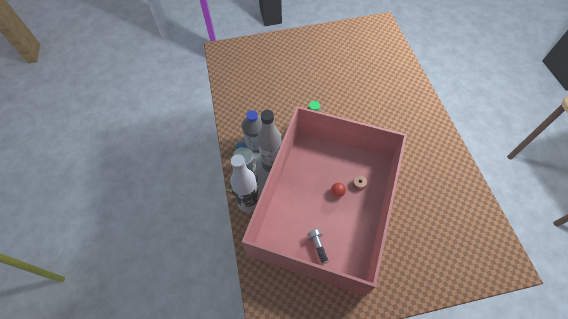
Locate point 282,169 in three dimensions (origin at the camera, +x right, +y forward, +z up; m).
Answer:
(-0.004, 0.992, -0.029)

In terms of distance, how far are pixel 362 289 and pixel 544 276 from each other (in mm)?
1256

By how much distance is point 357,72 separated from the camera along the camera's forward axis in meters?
1.19

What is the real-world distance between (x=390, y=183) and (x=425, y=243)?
0.570 ft

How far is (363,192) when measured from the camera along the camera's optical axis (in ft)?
3.16

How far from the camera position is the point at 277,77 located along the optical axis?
3.876ft

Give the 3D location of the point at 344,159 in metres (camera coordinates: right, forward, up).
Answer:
(0.174, 1.017, 0.001)

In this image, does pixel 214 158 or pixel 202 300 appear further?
pixel 214 158

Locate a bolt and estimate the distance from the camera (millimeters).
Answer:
[318, 244], 866 millimeters

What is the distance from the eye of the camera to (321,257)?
85.5cm

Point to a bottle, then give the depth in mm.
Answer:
(251,130), 947 mm

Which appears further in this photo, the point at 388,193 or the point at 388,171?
the point at 388,171

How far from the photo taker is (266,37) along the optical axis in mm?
1278

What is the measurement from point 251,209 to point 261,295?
214mm

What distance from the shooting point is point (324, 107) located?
43.86 inches

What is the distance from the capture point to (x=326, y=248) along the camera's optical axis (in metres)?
0.89

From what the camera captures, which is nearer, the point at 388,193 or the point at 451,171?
the point at 388,193

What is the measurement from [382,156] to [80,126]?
5.771ft

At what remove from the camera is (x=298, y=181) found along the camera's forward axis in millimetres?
985

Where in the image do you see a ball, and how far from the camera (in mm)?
(338, 190), 928 mm
